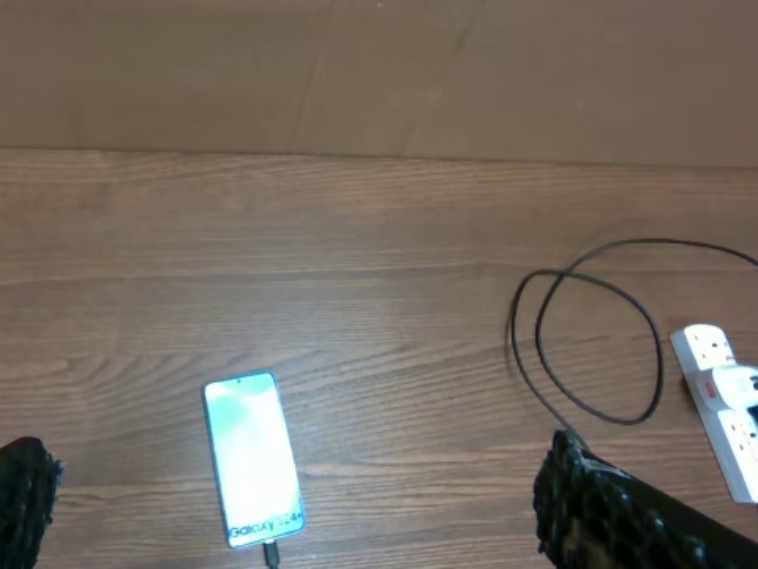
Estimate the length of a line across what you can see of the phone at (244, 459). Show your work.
True size: about 7.6 cm
Endpoints: (215, 465), (291, 452)
Size in the image = sqrt((291 - 215)^2 + (465 - 452)^2) = 77 px
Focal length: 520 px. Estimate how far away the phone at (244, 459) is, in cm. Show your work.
Distance from the camera = focal length * true size / size in the image = 520 * 7.6 / 77 = 51.3 cm
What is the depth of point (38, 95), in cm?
53.2
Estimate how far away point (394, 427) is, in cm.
55.3
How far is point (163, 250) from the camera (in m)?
0.583
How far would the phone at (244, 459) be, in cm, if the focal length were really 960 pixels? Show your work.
Distance from the camera = focal length * true size / size in the image = 960 * 7.6 / 77 = 94.8 cm
